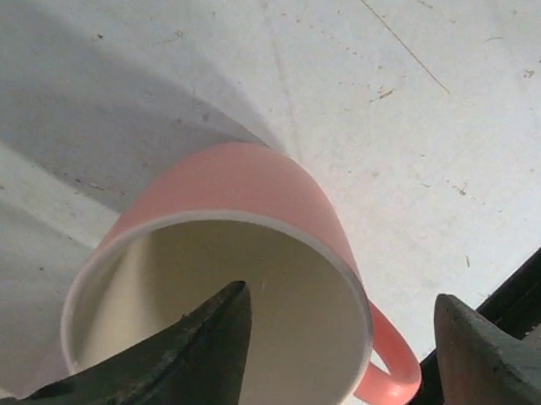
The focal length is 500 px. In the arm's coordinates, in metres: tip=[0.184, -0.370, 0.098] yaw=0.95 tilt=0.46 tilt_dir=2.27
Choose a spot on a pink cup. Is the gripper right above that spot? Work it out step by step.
Pink cup: at (229, 195)
Spot straight below the gripper: (340, 304)
Error right in the image ≈ -0.029 m
Error up in the image ≈ 0.037 m
Image right, in the arm's axes = (cos(yaw), sin(yaw)) = (cos(0.95), sin(0.95)) = (0.582, 0.813)
Image up, in the arm's axes = (-sin(yaw), cos(yaw)) = (-0.813, 0.582)
Move = error right * image right + error up * image up = -0.029 * (0.582, 0.813) + 0.037 * (-0.813, 0.582) = (-0.047, -0.002) m
Goal = tip + move = (0.184, -0.370) + (-0.047, -0.002) = (0.137, -0.372) m
Length of the move = sqrt((-0.047)^2 + (-0.002)^2) = 0.047 m
Lined up (within 0.02 m)? 0.047 >= 0.02, so no
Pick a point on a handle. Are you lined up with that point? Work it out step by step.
Handle: at (385, 390)
Spot straight below the gripper: (340, 304)
Error right in the image ≈ 0.016 m
Error up in the image ≈ -0.036 m
Image right, in the arm's axes = (cos(yaw), sin(yaw)) = (cos(0.95), sin(0.95)) = (0.582, 0.813)
Image up, in the arm's axes = (-sin(yaw), cos(yaw)) = (-0.813, 0.582)
Move = error right * image right + error up * image up = 0.016 * (0.582, 0.813) + (-0.036) * (-0.813, 0.582) = (0.039, -0.008) m
Goal = tip + move = (0.184, -0.370) + (0.039, -0.008) = (0.223, -0.378) m
Length of the move = sqrt(0.039^2 + (-0.008)^2) = 0.040 m
Lined up (within 0.02 m)? 0.040 >= 0.02, so no
